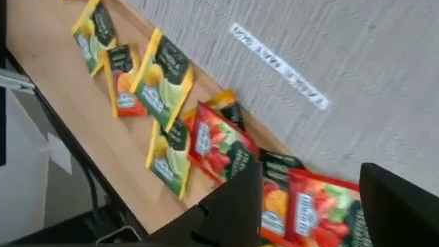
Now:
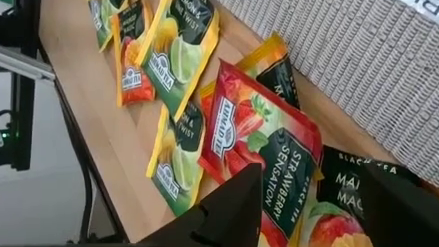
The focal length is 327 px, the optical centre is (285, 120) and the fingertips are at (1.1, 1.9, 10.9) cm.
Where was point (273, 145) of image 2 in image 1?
[233, 149]
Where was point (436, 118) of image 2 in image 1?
[307, 137]
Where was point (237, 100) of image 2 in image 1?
[210, 124]
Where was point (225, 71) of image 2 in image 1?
[201, 107]
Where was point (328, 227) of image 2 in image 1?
[265, 189]
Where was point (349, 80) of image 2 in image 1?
[269, 116]
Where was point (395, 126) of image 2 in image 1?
[291, 139]
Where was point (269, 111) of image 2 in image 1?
[229, 131]
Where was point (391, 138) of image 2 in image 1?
[290, 144]
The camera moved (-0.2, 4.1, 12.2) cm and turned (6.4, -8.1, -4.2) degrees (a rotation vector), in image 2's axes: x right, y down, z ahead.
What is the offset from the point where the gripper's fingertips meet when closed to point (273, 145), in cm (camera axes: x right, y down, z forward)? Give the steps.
In image 1: (233, 149)
Lens distortion: small
With the camera's turn undone = (233, 149) rotated by (-6.4, 8.1, 4.2) degrees = (276, 184)
Disparity in y = 184 - 145 = 39 px
Pixels from centre = 184 - 120 = 64 px
Depth = (focal length * move down - pixels from centre * move ahead) / disparity = (327 * 4.1 - 64 * 12.2) / 39 = (1340.7 - 780.8) / 39 = 559.9 / 39 = 14.4 cm
Right of the camera = (x - centre x) * depth / focal length = (273 - 285) * 14.4 / 327 = -0.5 cm
Down from the camera = (y - centre y) * depth / focal length = (145 - 120) * 14.4 / 327 = 1.1 cm
Offset = (right, down, depth) - fingertips = (-0.5, 1.1, 14.4) - (1.1, 1.9, 10.9) = (-1.6, -0.8, 3.5) cm
Would the fingertips close on that exact spot? no
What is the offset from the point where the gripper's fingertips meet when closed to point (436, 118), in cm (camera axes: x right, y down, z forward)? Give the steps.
In image 1: (307, 137)
Lens distortion: small
With the camera's turn undone = (307, 137) rotated by (-6.4, 8.1, 4.2) degrees = (352, 178)
Disparity in x = 352 - 436 = -84 px
Pixels from centre = 352 - 285 = 67 px
Depth = (focal length * move right - pixels from centre * move ahead) / disparity = (327 * (-0.2) - 67 * 12.2) / (-84) = (-65.4 - 817.4) / (-84) = -882.8 / (-84) = 10.5 cm
Right of the camera = (x - centre x) * depth / focal length = (436 - 285) * 10.5 / 327 = 4.8 cm
Down from the camera = (y - centre y) * depth / focal length = (118 - 120) * 10.5 / 327 = -0.1 cm
Offset = (right, down, depth) - fingertips = (4.8, -0.1, 10.5) - (1.1, 1.9, 10.9) = (3.7, -2.0, -0.4) cm
Would the fingertips close on that exact spot? no
